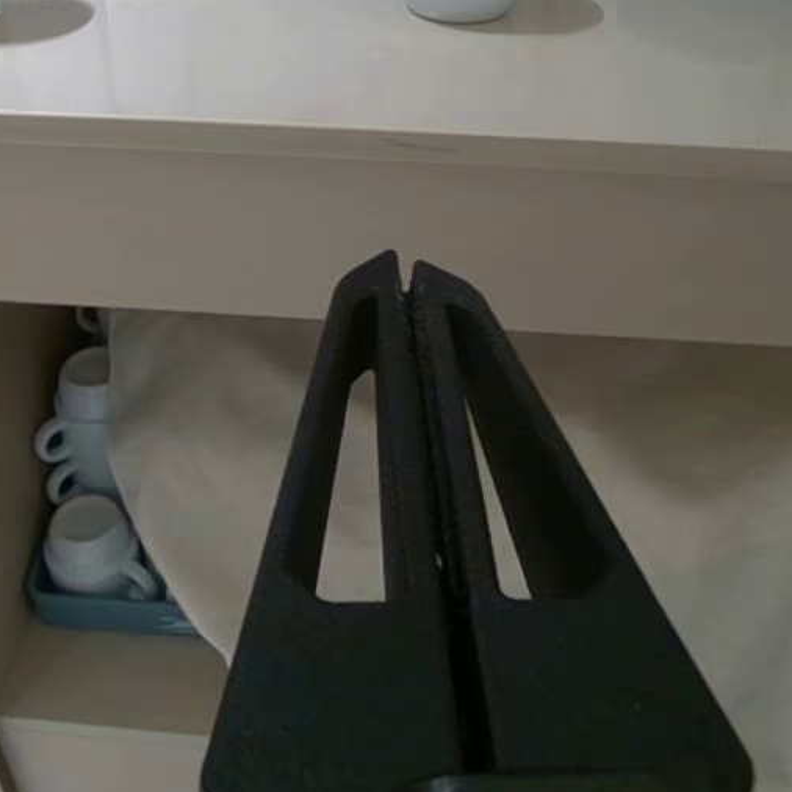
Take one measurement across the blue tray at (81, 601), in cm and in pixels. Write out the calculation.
True size ≈ 12.9 cm
Opposite edges: (25, 583), (178, 634)
Size in the image = √((178 - 25)² + (634 - 583)²) = 161 px
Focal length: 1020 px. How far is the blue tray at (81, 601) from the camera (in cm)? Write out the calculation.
Distance from the camera = focal length · true size / size in the image = 1020 · 12.9 / 161 = 81.7 cm
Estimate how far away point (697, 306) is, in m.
0.470
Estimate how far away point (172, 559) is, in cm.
74.6
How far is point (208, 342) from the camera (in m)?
0.776
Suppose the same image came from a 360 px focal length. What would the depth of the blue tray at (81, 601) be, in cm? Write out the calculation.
Distance from the camera = focal length · true size / size in the image = 360 · 12.9 / 161 = 28.8 cm
